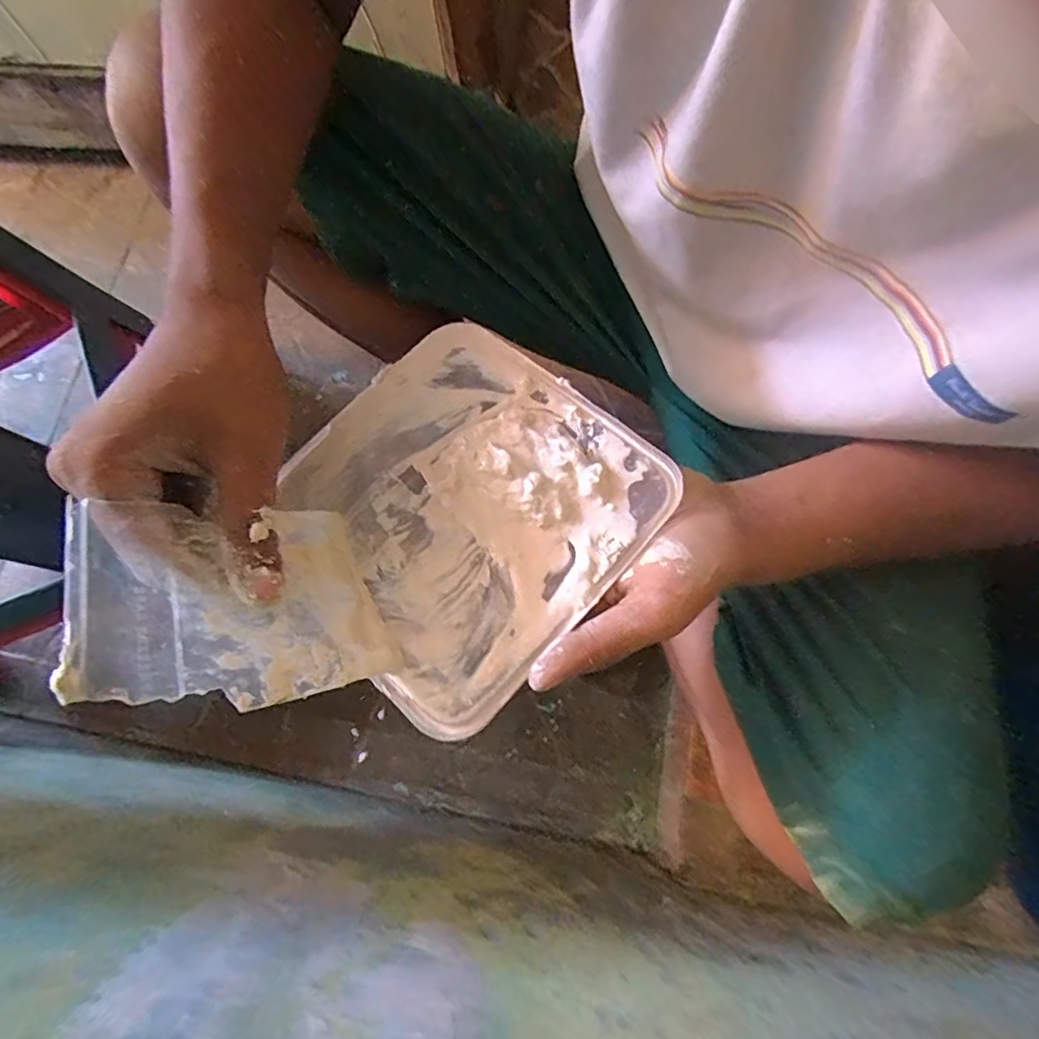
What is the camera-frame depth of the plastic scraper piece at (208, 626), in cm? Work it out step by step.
Edges: (64, 633), (396, 648)
True size across the view ≈ 12.7 cm
Apparent size = √((396 - 64)² + (648 - 633)²) = 332 px
Focal length ≈ 580 px
Distance = focal length × true size / apparent size = 580 × 12.7 / 332 = 22.2 cm
